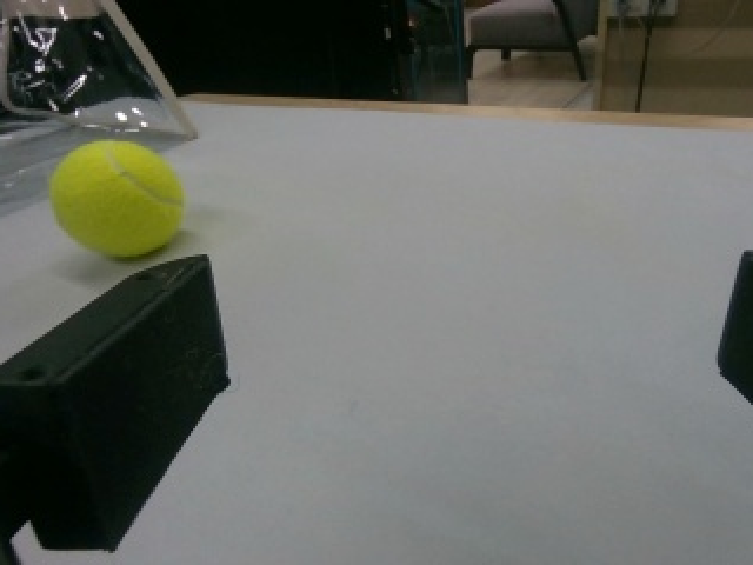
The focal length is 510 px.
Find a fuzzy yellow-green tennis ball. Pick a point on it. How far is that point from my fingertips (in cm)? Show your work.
Where the fingertips would meet: at (474, 321), depth ≈ 11.2 cm
Fuzzy yellow-green tennis ball: at (118, 201), depth ≈ 26.9 cm
Ahead = object depth - fingertip depth = 26.9 - 11.2 = 15.7 cm
Right of the fingertips ≈ -17.6 cm
Down from the fingertips ≈ -5.2 cm
Total distance = √(ahead² + right² + down²) = √(15.7² + (-17.6)² + (-5.2)²) = 24.2 cm
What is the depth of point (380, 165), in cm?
38.6
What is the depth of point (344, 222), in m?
0.314
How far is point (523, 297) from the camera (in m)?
0.231
